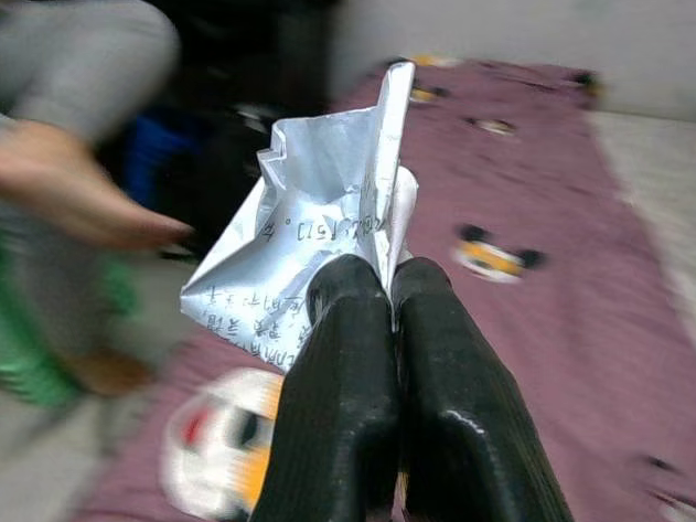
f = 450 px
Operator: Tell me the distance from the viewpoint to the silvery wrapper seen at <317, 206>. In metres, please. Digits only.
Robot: 0.129
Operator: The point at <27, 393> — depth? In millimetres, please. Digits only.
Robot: 940
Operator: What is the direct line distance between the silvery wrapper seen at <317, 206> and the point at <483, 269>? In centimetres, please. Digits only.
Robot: 53.9
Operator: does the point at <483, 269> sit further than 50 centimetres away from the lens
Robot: yep
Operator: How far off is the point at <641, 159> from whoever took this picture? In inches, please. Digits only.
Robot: 37.4
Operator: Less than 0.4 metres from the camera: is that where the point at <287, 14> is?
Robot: nope
